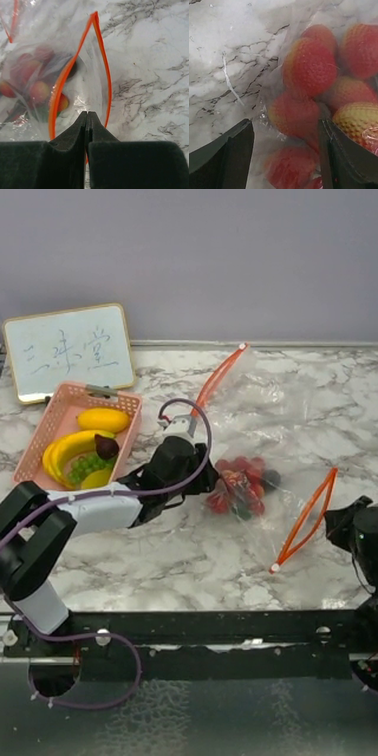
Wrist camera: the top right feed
Operator: From the spot at pixel 351,66, how far is the lowest berries @ 294,168? Answer in centimeters. Answer in JSON.
Robot: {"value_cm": 7.5}
Operator: Ranking the spot at pixel 259,165 and the spot at pixel 319,111 by distance from the camera, which comes out farther? Answer in JSON.
Robot: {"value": "spot at pixel 259,165"}
Operator: Quick one: depth of the lowest berries @ 294,168? Answer in centimeters. Answer in JSON.
Robot: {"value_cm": 16.2}
Operator: Which is closer to the camera if you compare the spot at pixel 200,32 and the spot at pixel 311,54? Answer in JSON.
Robot: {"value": "spot at pixel 311,54"}
